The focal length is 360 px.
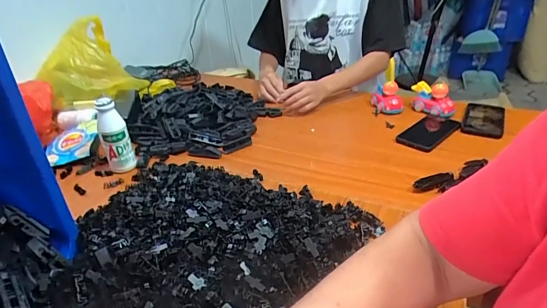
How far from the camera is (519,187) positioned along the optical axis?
0.245m

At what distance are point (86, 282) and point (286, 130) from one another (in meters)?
0.553

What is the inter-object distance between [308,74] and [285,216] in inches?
30.45

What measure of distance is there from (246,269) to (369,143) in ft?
1.543

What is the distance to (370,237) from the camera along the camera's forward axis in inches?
20.54

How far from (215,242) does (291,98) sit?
53.3cm

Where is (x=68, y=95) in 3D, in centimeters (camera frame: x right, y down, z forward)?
(-52.9, -15.1, 92.7)

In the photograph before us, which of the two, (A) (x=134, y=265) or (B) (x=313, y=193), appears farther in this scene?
(B) (x=313, y=193)

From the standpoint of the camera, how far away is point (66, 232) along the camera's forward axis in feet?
1.630

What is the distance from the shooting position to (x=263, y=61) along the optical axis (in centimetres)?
123.5

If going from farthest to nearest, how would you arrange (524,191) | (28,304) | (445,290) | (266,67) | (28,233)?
(266,67), (28,233), (28,304), (445,290), (524,191)

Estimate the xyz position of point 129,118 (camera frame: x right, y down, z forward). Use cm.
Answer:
(-34.3, -8.5, 85.9)

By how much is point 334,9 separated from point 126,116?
0.704 metres

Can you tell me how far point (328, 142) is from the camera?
0.802 m

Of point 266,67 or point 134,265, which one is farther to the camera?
point 266,67

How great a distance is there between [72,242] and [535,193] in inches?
20.85

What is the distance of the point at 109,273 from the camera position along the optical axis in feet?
1.354

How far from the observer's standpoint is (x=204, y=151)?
0.764 metres

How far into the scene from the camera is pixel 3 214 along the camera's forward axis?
48.3cm

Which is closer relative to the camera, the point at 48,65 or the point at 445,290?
the point at 445,290

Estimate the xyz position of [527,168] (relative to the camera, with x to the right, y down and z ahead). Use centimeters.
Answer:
(17.0, 1.0, 24.1)

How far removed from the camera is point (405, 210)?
573mm

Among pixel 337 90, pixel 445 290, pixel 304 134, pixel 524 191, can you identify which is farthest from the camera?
pixel 337 90
